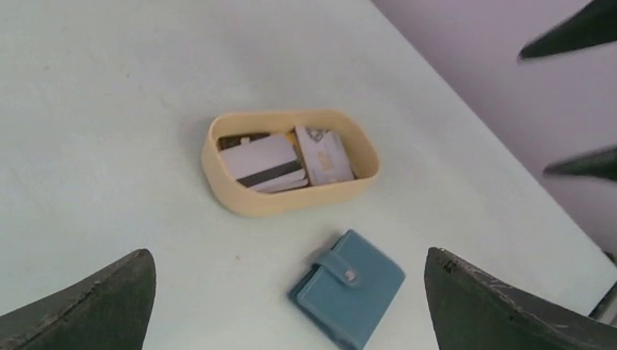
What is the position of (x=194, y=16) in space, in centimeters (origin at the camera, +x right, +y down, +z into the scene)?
(-14.8, -20.4, 60.5)

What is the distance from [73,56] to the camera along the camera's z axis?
471 mm

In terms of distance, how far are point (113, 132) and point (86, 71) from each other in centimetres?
8.3

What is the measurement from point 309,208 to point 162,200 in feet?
0.49

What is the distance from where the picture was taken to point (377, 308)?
1.344 ft

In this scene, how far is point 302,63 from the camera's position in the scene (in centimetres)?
64.1

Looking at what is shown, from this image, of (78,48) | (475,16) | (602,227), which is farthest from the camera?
(475,16)

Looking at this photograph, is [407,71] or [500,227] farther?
[407,71]

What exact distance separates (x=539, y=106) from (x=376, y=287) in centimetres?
50.8

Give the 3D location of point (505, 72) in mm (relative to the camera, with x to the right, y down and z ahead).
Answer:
(328, -170, 788)

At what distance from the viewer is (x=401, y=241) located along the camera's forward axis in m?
0.51

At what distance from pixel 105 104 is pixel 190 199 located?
5.15 inches

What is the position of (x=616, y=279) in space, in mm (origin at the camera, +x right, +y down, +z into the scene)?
(432, 147, 648)

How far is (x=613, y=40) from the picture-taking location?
31.8 cm

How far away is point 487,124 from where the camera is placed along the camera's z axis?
82.7 cm

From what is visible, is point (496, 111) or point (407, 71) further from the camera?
point (496, 111)

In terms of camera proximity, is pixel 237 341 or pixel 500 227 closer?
pixel 237 341

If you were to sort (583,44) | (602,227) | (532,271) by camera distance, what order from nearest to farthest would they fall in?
(583,44) → (532,271) → (602,227)

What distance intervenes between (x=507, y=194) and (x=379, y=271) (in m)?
0.32

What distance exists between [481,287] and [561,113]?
0.74m

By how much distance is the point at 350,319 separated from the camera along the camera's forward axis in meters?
0.39

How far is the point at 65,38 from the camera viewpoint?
48.3 centimetres

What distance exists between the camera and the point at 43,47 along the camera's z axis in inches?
18.16
